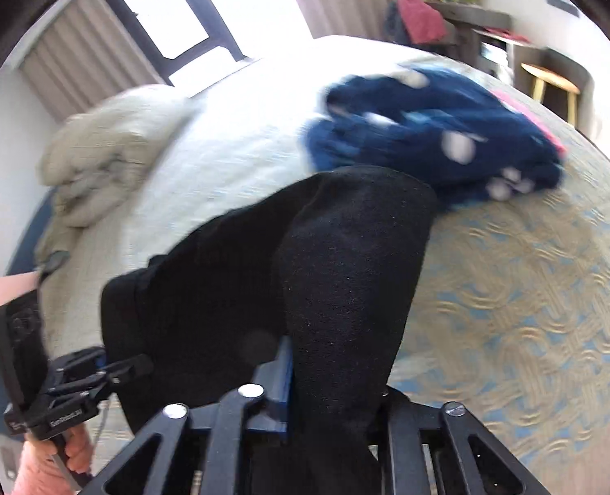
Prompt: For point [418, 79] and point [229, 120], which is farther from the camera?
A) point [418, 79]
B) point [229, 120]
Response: B)

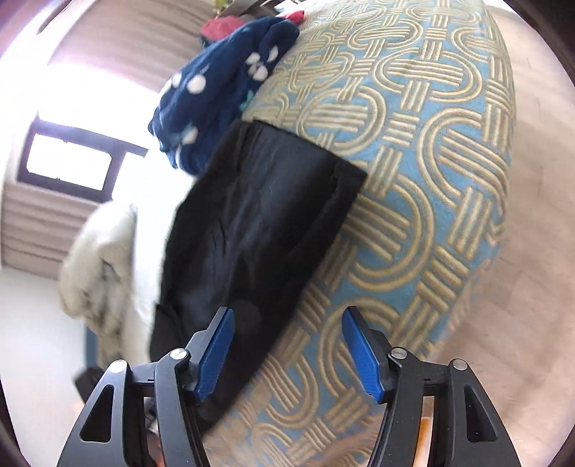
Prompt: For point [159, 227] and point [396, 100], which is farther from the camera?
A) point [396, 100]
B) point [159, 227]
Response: B)

